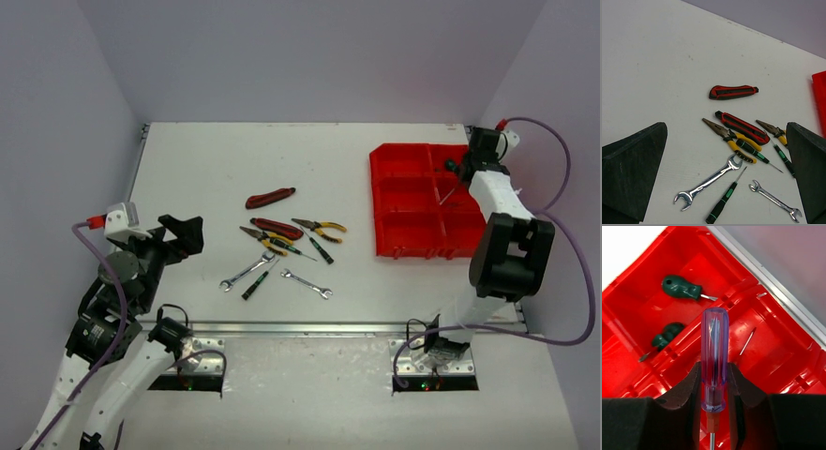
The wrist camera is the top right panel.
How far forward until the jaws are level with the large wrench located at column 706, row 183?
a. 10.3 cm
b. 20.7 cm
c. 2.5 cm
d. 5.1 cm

d

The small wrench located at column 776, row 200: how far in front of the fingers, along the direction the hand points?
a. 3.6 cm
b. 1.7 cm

a

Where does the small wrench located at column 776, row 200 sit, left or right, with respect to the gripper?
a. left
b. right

b

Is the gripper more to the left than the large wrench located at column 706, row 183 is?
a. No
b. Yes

a

